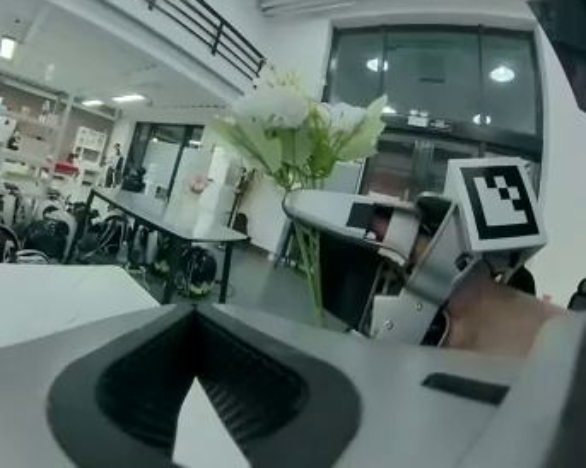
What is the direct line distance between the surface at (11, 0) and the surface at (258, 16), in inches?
My estimate is 166.8in.
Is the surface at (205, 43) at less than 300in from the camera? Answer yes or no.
Yes
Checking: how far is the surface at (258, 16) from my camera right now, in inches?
It's 154.9in away.
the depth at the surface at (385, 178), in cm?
I'd say 401.7cm.
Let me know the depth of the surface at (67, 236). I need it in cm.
Close to 147.7cm.
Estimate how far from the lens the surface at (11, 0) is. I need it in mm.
The camera is 893mm from the surface at (11, 0).
